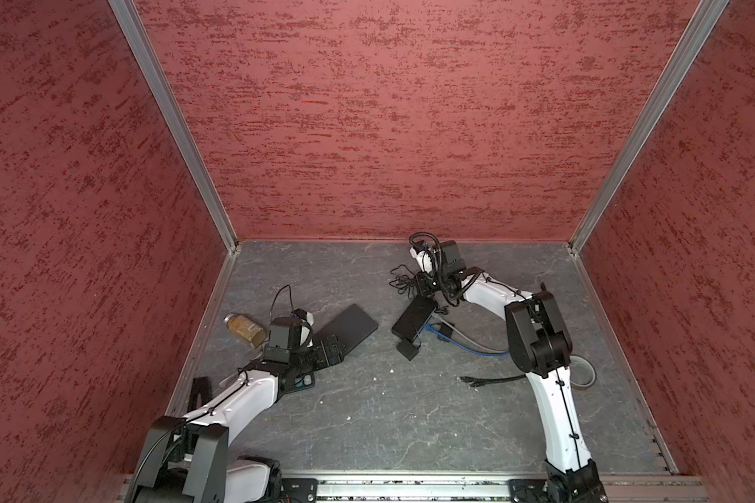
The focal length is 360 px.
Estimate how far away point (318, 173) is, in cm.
106.3
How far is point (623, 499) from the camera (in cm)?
77.0
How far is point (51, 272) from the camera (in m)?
0.601
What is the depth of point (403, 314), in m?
1.022
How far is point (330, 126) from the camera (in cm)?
94.9
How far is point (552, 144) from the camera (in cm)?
99.3
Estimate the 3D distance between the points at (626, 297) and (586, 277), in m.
0.208
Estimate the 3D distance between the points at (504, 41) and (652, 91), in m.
0.410
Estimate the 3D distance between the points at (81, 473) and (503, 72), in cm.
119.4
